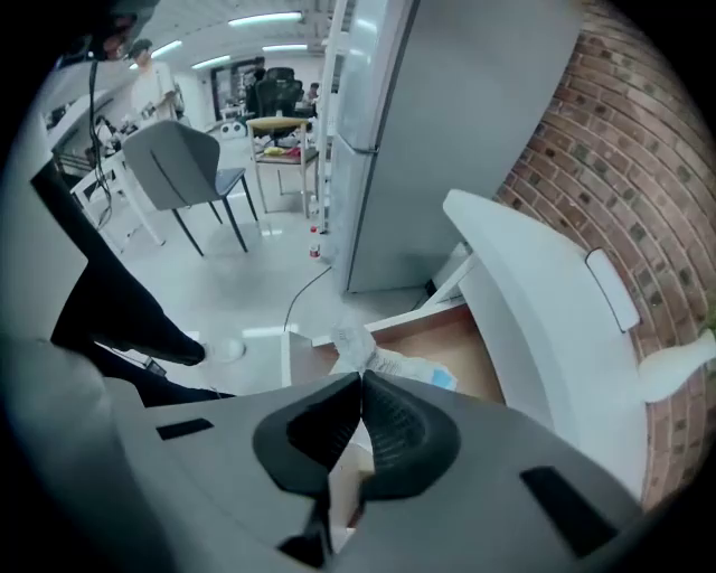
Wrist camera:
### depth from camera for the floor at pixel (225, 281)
0.922m

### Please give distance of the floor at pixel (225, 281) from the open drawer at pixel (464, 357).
1.248m

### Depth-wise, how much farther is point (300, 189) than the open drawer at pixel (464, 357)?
1.256m

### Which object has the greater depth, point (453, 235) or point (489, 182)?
point (453, 235)

